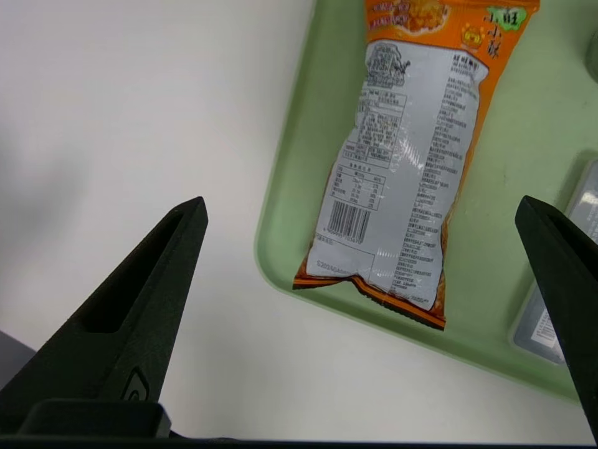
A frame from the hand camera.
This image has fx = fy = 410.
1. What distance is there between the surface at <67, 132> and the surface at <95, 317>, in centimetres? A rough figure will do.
40
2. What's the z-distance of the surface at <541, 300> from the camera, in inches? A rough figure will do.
9
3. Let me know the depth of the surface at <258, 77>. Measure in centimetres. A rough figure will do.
33
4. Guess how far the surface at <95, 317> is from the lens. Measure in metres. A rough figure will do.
0.08
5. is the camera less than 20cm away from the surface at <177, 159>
no
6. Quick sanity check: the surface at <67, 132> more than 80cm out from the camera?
no
